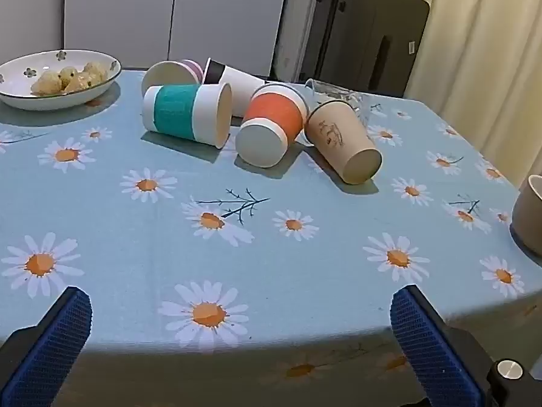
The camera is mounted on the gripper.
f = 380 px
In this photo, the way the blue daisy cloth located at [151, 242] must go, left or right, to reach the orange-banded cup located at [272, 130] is right.
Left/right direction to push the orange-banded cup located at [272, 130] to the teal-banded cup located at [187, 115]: left.
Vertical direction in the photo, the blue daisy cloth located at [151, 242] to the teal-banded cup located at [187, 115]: up.
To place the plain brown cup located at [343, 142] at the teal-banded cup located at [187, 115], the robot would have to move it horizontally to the left in the image.
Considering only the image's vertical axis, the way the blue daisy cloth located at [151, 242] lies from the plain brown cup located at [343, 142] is down.
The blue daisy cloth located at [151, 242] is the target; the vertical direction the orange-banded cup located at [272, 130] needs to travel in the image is down.
